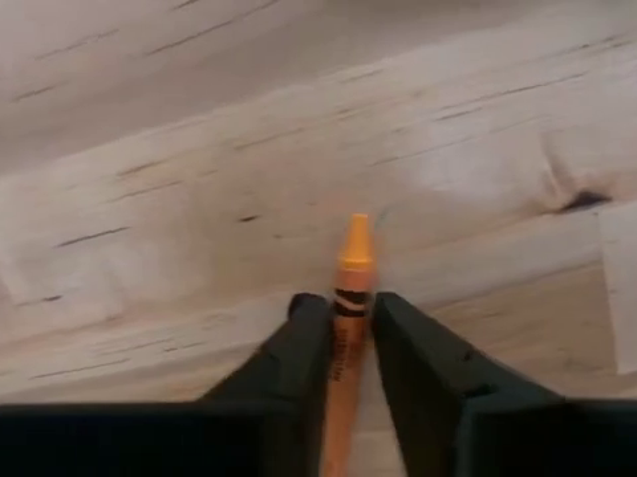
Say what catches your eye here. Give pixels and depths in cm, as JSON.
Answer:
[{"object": "orange crayon", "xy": [349, 318], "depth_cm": 9.5}]

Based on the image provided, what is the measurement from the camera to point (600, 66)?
3.29 inches

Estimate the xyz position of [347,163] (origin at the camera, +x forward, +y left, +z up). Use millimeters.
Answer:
(90, -6, 16)

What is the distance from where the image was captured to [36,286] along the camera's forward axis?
3.93 inches

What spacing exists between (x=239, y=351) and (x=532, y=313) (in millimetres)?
68

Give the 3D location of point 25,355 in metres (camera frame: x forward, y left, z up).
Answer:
(0.104, 0.071, -0.029)

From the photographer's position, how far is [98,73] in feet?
0.29

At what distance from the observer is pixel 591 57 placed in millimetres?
83

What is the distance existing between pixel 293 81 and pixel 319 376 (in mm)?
57

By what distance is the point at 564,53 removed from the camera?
0.08 metres

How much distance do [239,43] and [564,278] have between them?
85mm

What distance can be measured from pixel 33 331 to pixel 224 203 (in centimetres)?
5.7

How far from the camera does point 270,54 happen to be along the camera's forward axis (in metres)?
0.09

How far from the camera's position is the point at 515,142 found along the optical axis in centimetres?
8.8

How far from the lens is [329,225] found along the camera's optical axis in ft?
0.31
